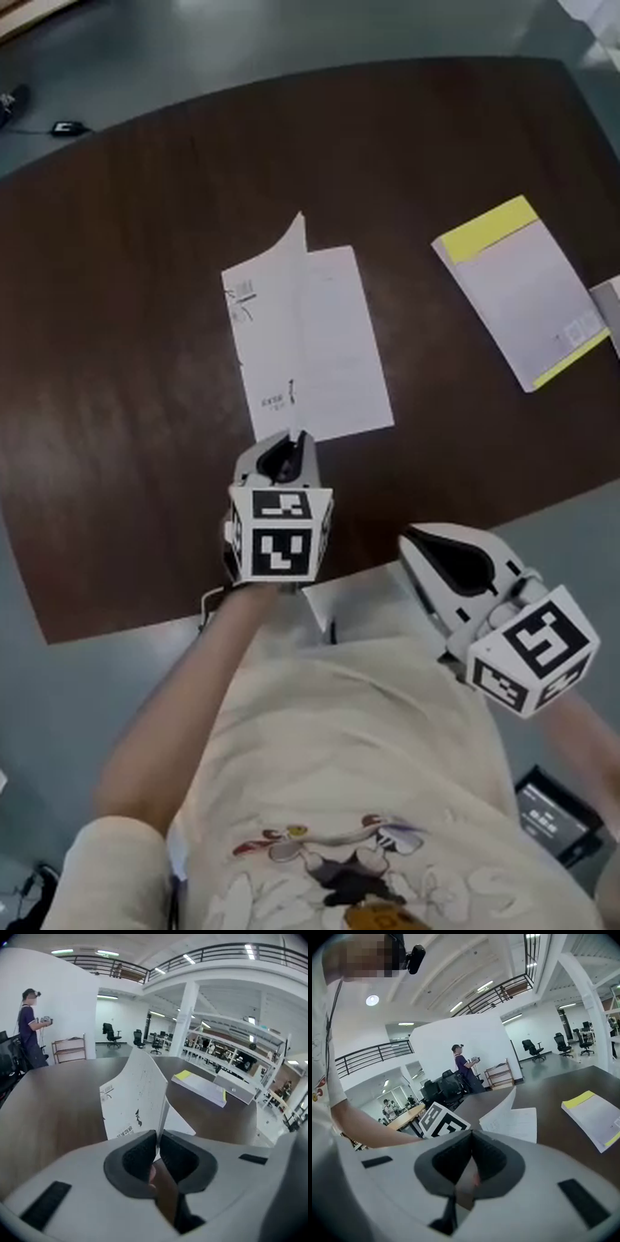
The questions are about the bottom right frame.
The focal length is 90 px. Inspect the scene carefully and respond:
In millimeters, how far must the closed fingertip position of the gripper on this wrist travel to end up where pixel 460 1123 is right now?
73

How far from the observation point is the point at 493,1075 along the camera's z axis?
2.696 m

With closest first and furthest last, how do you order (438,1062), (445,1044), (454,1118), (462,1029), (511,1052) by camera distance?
(454,1118), (511,1052), (462,1029), (445,1044), (438,1062)

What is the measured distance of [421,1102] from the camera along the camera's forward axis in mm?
3583

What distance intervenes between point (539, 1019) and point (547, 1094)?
5530mm

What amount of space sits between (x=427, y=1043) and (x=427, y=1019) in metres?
3.914

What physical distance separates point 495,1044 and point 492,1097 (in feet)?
7.363

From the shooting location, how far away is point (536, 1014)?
3101 mm

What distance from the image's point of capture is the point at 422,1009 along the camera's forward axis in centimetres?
521.9

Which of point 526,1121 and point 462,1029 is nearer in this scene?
point 526,1121

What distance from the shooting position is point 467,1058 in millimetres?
3024

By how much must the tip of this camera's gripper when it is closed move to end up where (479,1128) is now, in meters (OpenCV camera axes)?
(0.071, 0.167, 0.353)

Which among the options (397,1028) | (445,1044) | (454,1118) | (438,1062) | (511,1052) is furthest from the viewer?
(397,1028)

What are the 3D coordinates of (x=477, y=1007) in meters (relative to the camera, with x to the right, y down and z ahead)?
(0.511, -3.881, 3.502)

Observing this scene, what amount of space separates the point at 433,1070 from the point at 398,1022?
4.348 m

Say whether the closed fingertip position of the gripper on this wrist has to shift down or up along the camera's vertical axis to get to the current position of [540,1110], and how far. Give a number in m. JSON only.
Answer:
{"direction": "down", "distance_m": 0.060}

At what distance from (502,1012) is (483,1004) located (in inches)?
49.89

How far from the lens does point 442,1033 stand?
3.094m

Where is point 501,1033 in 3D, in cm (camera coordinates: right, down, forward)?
(97.3, -153.7, 221.2)

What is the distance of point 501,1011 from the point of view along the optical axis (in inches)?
117.28

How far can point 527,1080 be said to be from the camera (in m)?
2.382

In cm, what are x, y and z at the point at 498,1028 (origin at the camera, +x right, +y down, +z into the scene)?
(88.8, -169.4, 218.7)

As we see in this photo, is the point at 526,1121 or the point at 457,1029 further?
the point at 457,1029

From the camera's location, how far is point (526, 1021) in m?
3.521

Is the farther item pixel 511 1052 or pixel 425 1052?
pixel 425 1052

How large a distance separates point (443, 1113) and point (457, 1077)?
9.086ft

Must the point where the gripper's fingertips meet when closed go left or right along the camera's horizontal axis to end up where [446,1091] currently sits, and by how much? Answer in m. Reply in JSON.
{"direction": "left", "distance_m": 0.620}
